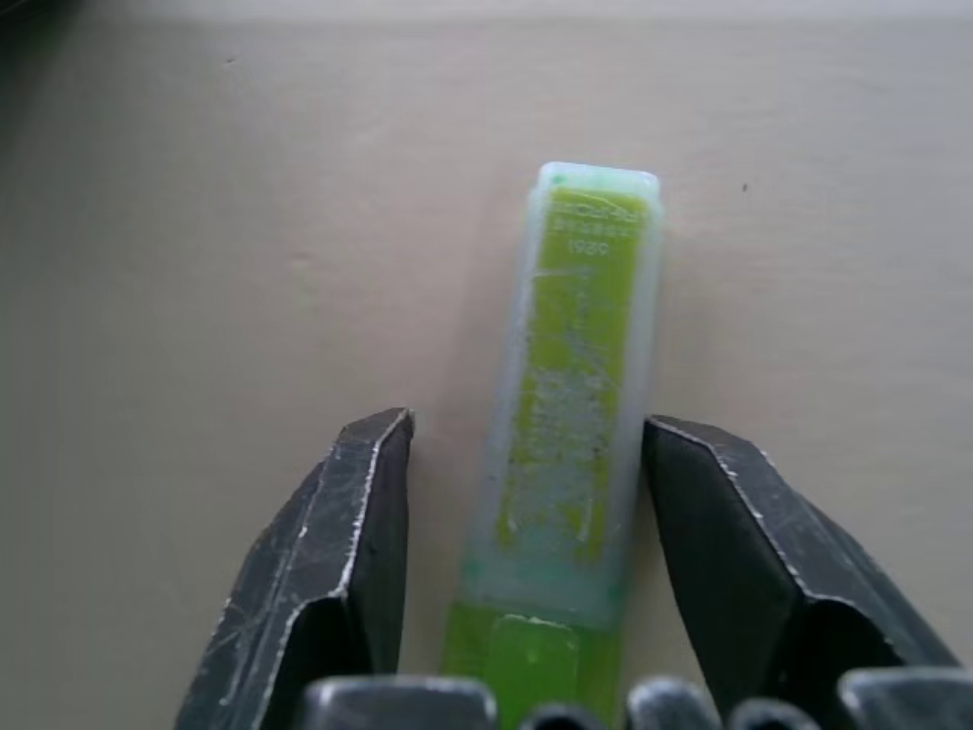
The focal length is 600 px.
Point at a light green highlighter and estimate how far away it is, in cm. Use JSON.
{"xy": [535, 615], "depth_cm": 8.3}
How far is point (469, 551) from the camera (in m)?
0.085
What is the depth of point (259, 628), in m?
0.056
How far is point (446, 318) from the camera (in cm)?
11.7
